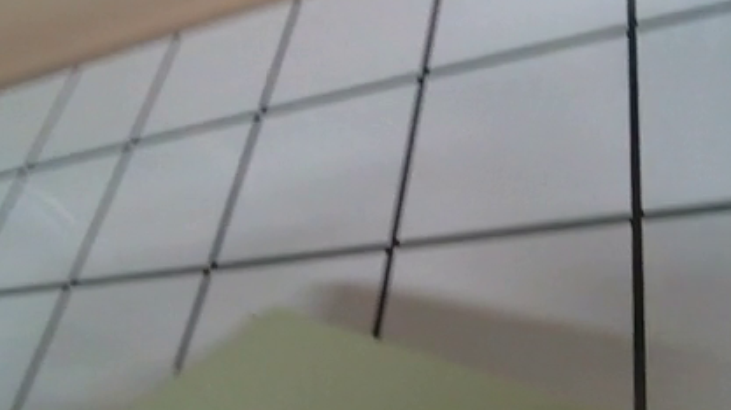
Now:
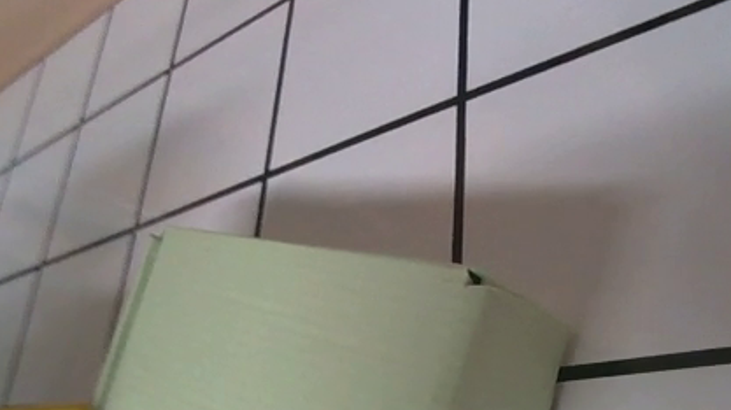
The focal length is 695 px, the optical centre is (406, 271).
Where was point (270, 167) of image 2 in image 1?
[399, 237]
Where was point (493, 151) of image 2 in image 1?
[679, 275]
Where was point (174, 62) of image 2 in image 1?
[266, 106]
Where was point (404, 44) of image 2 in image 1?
[565, 151]
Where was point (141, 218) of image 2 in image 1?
[218, 259]
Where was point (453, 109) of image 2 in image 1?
[627, 229]
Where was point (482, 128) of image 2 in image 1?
[665, 250]
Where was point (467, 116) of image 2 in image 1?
[646, 235]
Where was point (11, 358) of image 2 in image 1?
[19, 381]
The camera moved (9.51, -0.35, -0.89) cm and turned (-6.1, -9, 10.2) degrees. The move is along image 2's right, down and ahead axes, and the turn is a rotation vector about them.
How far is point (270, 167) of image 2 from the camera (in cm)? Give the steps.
In image 1: (399, 237)
Lens distortion: small
Corrected for the turn = (399, 237) rotated by (6.1, 9, -10.2) degrees = (496, 154)
Shift in x = 496 - 270 = 226 px
Pixels from centre = 496 - 406 = 90 px
Depth = (focal length * move right - pixels from centre * move ahead) / shift = (695 * 9.51 - 90 * (-0.89)) / 226 = (6609.45 - (-80.1)) / 226 = 6689.55 / 226 = 29.6 cm
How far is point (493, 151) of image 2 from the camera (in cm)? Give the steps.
In image 1: (679, 275)
Lens distortion: small
Corrected for the turn = (679, 275) rotated by (6.1, 9, -10.2) degrees = (806, 135)
Shift in x = 806 - 493 = 313 px
Pixels from centre = 806 - 406 = 400 px
Depth = (focal length * move right - pixels from centre * move ahead) / shift = (695 * 9.51 - 400 * (-0.89)) / 313 = (6609.45 - (-356)) / 313 = 6965.45 / 313 = 22.3 cm
